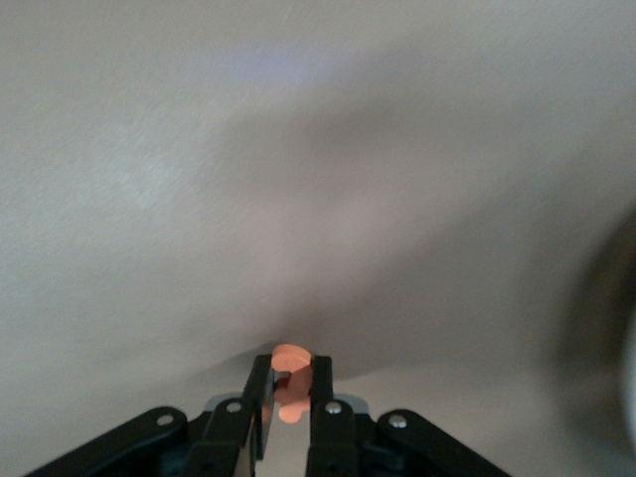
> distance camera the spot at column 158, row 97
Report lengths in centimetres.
14.2
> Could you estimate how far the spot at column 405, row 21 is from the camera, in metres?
0.136
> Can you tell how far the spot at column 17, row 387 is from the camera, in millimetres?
172
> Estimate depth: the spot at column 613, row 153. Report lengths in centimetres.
14.7
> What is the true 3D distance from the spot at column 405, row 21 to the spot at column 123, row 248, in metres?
0.139
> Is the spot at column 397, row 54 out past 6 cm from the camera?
Yes.
